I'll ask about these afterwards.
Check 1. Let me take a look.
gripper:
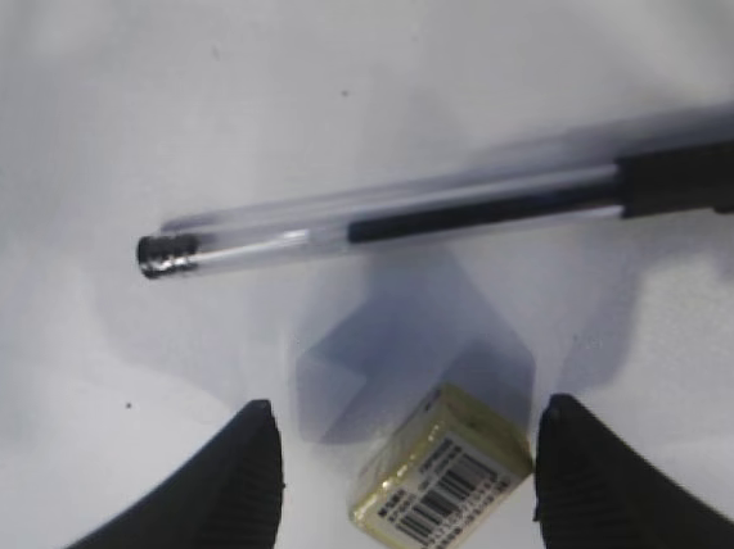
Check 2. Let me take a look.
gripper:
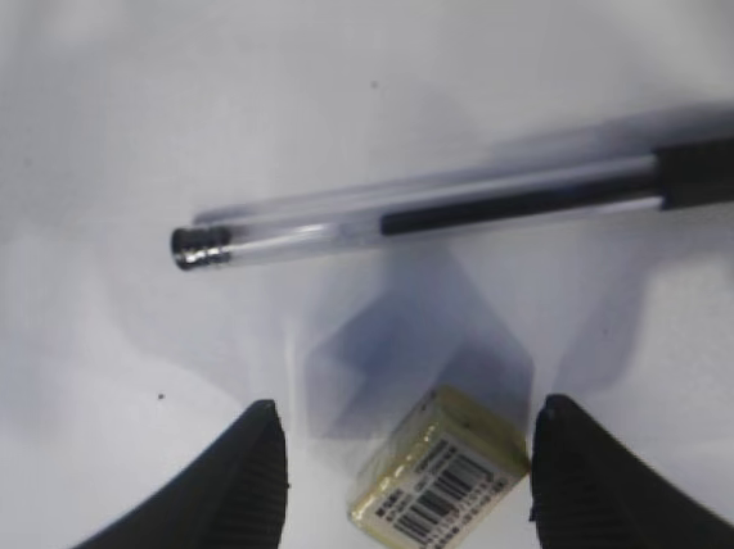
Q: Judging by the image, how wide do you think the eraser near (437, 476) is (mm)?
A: 24
